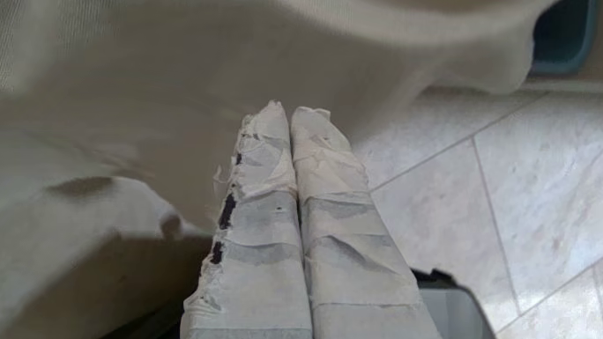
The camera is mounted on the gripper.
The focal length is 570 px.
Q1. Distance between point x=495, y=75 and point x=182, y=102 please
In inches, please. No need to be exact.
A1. My estimate is 5 inches.

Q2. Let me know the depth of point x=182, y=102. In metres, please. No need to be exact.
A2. Roughly 0.24 metres.

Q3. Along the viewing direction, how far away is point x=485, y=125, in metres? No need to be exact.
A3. I'd estimate 0.91 metres.

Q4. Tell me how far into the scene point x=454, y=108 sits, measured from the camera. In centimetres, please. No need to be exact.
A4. I'd say 88 centimetres.

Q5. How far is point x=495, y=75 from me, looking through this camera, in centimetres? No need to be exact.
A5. Roughly 26 centimetres from the viewpoint.

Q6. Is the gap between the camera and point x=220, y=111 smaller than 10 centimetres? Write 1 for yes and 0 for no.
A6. 0

